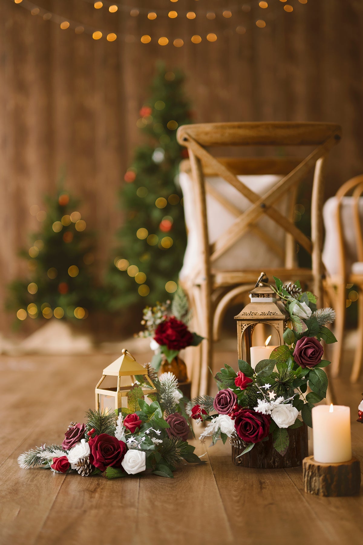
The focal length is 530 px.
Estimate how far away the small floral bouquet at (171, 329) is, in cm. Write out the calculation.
Edges: (139, 334), (188, 303)
Physical span ≈ 17.0 cm
Span in pixels = √((188 − 139)² + (334 − 303)²) = 58 px
Distance from the camera = focal length × physical span ÷ span in pixels = 530 × 17.0 ÷ 58 = 155.3 cm
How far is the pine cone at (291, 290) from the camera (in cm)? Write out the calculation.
Edges: (285, 283), (300, 295)
Physical span ≈ 4.8 cm
Span in pixels = √((300 − 285)² + (295 − 283)²) = 19 px
Distance from the camera = focal length × physical span ÷ span in pixels = 530 × 4.8 ÷ 19 = 133.9 cm
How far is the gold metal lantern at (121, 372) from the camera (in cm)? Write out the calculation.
Edges: (95, 407), (150, 380)
Physical span ≈ 15.0 cm
Span in pixels = √((150 − 95)² + (407 − 380)²) = 61 px
Distance from the camera = focal length × physical span ÷ span in pixels = 530 × 15.0 ÷ 61 = 130.3 cm
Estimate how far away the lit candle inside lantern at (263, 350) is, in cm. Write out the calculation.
Edges: (250, 365), (277, 345)
Physical span ≈ 8.0 cm
Span in pixels = √((277 − 250)² + (365 − 345)²) = 34 px
Distance from the camera = focal length × physical span ÷ span in pixels = 530 × 8.0 ÷ 34 = 124.7 cm
